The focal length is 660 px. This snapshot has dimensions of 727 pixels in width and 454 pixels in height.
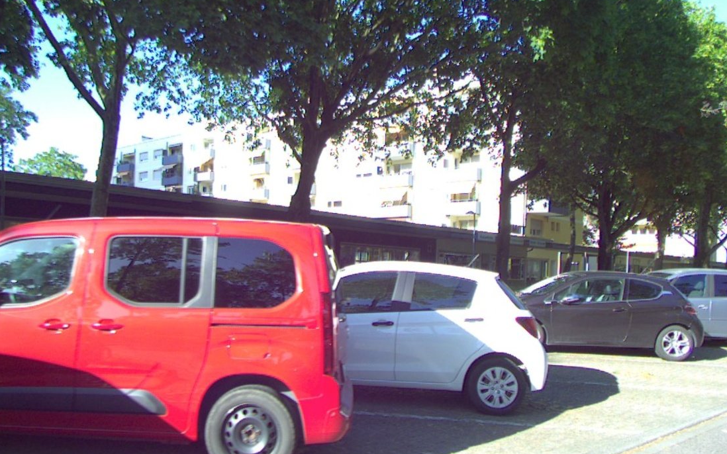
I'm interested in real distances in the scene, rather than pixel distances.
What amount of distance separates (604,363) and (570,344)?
2.22m

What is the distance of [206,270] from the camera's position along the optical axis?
4490 millimetres

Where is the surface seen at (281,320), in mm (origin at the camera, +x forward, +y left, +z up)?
(4473, 568, -620)

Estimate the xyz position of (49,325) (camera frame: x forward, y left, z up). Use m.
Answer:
(4.40, 2.22, -0.66)

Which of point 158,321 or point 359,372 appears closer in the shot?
point 158,321

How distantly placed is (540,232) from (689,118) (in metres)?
37.0

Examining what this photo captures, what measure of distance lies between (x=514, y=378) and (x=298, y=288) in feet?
10.9

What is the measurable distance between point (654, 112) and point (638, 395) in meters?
12.6

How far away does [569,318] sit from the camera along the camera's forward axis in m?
11.9

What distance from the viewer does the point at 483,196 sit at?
191ft

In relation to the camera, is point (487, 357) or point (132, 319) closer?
point (132, 319)

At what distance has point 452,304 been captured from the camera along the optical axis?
7123 millimetres

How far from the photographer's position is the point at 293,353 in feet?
14.6

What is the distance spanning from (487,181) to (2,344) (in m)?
55.5

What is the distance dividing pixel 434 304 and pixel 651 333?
6.55 meters

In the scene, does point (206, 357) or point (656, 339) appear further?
point (656, 339)

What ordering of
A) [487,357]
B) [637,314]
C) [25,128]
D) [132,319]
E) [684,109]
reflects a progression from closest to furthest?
[132,319] < [487,357] < [637,314] < [684,109] < [25,128]

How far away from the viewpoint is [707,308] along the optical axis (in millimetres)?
14418

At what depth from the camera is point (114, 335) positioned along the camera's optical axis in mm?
4408

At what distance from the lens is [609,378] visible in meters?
9.46

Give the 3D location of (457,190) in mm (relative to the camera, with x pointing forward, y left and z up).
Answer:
(61307, -8294, 3112)

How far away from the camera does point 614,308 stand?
12.0 metres

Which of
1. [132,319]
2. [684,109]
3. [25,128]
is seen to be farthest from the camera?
[25,128]
